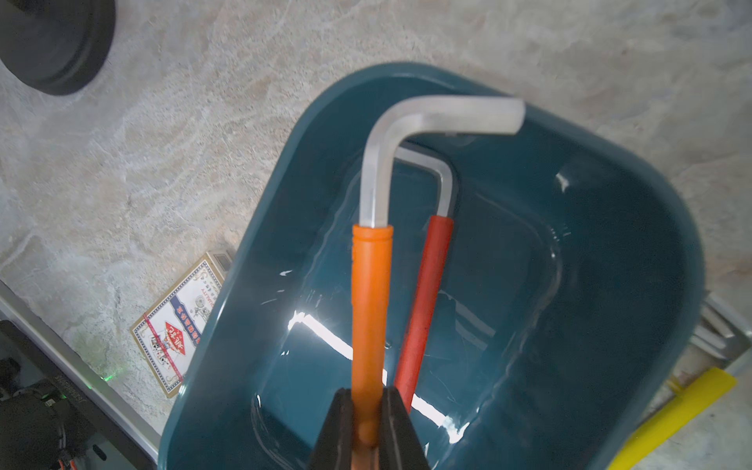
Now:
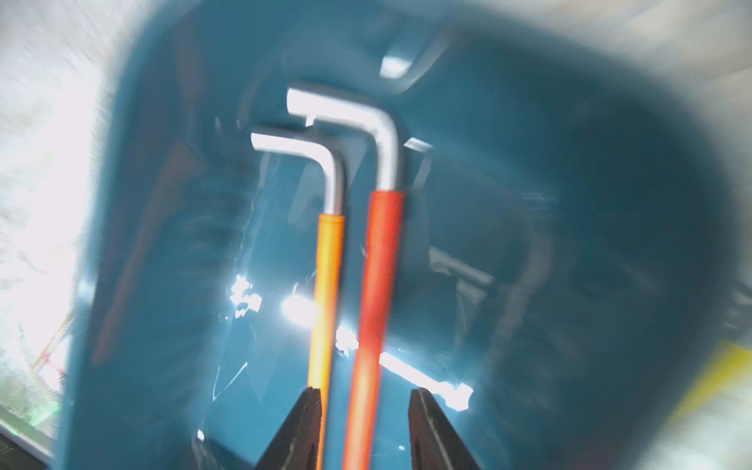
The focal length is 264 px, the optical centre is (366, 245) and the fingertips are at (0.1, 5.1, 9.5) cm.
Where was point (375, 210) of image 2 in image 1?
[433, 229]
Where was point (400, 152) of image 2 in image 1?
[454, 191]
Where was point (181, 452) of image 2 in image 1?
[243, 412]
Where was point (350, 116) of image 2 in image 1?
[425, 163]
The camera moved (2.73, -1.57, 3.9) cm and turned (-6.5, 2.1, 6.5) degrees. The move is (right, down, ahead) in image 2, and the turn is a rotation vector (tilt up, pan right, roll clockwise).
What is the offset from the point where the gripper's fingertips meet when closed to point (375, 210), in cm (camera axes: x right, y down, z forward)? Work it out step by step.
In image 1: (433, 229)
Lens distortion: small
Corrected for the turn = (433, 229) rotated by (6.5, -2.1, -6.5) degrees = (420, 192)
Disparity in x = 420 - 375 = 45 px
Pixels from centre = 420 - 366 = 54 px
Depth = (focal length * move right - pixels from centre * move ahead) / disparity = (264 * 2.73 - 54 * 3.9) / 45 = (720.72 - 210.6) / 45 = 510.12 / 45 = 11.3 cm
Right of the camera = (x - centre x) * depth / focal length = (375 - 366) * 11.3 / 264 = 0.4 cm
Down from the camera = (y - centre y) * depth / focal length = (210 - 245) * 11.3 / 264 = -1.5 cm
Offset = (right, down, depth) - fingertips = (0.4, -1.5, 11.3) - (0.1, 5.1, 9.5) = (0.3, -6.6, 1.8) cm
Would closing now pinch that exact spot? no
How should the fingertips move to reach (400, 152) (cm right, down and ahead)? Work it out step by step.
In image 1: (454, 191)
Lens distortion: small
Corrected for the turn = (454, 191) rotated by (6.5, -2.1, -6.5) degrees = (438, 150)
Disparity in x = 438 - 400 = 38 px
Pixels from centre = 438 - 366 = 72 px
Depth = (focal length * move right - pixels from centre * move ahead) / disparity = (264 * 2.73 - 72 * 3.9) / 38 = (720.72 - 280.8) / 38 = 439.92 / 38 = 11.6 cm
Right of the camera ≈ 1.5 cm
Down from the camera ≈ -3.8 cm
Offset = (right, down, depth) - fingertips = (1.5, -3.8, 11.6) - (0.1, 5.1, 9.5) = (1.4, -8.9, 2.1) cm
Would closing now pinch that exact spot? no
